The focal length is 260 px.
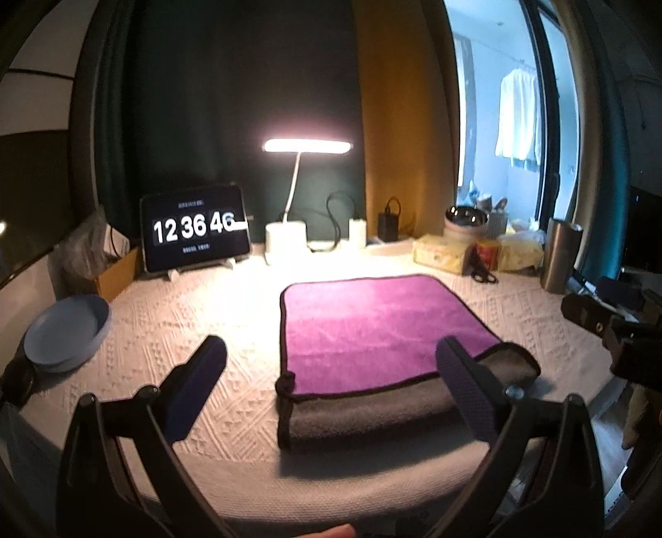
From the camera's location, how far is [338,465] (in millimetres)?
166

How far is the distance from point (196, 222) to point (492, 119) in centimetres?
247.0

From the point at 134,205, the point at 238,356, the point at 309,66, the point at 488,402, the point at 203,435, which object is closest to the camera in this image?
the point at 488,402

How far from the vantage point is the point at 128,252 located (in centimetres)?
43.2

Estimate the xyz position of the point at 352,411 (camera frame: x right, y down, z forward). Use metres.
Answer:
(0.021, 0.130, 0.202)

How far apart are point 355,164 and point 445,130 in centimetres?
26.3

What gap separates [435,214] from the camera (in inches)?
25.19

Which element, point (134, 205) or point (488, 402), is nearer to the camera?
point (488, 402)

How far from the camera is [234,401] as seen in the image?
0.735 ft

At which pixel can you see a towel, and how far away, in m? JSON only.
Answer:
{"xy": [372, 327], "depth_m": 0.343}

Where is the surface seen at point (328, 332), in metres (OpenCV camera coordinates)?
(-0.002, 0.086, 0.332)

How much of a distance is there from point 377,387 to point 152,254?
1.653 feet

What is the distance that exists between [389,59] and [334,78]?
0.513 feet

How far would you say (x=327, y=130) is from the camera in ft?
1.737

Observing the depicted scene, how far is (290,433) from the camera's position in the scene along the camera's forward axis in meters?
0.175

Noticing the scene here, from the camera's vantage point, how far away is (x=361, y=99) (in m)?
0.508

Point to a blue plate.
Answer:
(66, 331)

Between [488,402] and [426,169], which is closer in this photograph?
[488,402]

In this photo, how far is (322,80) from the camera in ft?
1.532
